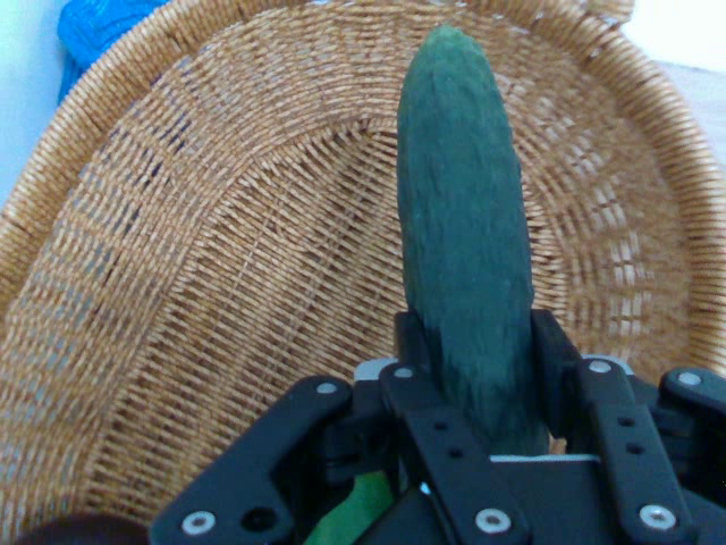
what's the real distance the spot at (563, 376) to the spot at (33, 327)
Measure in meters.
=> 0.231
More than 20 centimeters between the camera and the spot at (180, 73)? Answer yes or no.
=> Yes
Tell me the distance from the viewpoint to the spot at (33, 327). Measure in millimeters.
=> 289
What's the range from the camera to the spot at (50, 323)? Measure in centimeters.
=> 29.5
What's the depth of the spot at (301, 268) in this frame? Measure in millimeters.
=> 320
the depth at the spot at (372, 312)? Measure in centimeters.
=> 31.2
